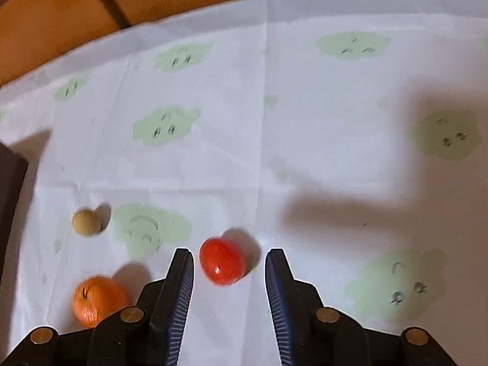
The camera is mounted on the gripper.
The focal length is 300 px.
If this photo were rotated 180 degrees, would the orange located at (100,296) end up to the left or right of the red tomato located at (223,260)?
right
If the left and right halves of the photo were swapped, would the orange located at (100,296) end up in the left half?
no
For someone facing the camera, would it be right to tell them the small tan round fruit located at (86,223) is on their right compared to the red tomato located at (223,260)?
yes
